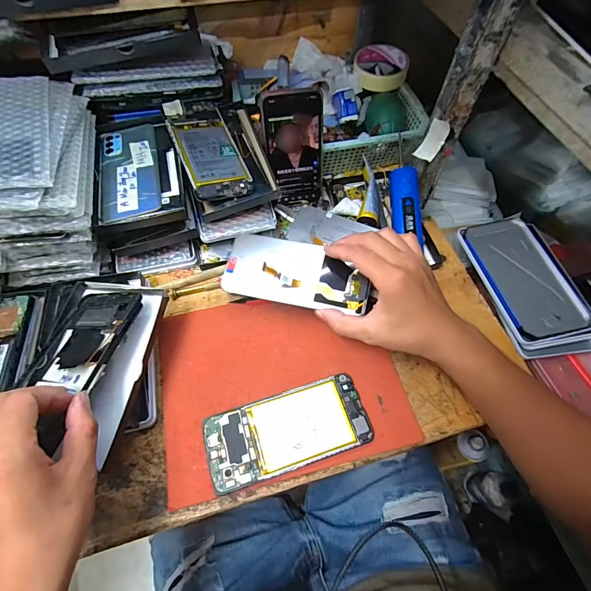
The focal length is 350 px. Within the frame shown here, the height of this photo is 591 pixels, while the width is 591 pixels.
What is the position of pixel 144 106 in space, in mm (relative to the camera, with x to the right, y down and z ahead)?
(-202, -253, 470)

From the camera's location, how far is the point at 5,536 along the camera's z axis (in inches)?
8.04

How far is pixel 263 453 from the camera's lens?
1.122 feet

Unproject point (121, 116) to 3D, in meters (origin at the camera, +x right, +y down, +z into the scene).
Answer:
(-0.229, -0.234, 0.460)

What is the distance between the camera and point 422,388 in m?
0.389

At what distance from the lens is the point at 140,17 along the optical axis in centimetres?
39.9

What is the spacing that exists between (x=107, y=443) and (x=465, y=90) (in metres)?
0.484

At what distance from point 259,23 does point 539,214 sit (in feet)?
1.924

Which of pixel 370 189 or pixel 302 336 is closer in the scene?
pixel 302 336

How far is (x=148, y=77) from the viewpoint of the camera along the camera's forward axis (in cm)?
43.3

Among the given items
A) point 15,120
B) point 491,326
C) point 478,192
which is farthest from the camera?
point 478,192

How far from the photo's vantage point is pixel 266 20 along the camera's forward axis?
49.7cm

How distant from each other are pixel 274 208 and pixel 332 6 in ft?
0.960

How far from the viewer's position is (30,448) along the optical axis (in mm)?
225

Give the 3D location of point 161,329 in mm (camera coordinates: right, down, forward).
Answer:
(-158, 40, 414)

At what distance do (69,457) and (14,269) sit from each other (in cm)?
24.5

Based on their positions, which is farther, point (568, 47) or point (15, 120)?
point (15, 120)

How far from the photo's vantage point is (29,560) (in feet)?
0.681

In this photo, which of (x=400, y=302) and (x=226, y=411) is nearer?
(x=400, y=302)

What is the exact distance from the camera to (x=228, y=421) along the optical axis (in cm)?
35.8

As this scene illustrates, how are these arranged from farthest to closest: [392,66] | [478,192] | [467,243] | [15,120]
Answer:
[478,192] > [392,66] > [467,243] > [15,120]

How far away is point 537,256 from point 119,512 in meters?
0.577

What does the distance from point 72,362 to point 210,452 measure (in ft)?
0.506
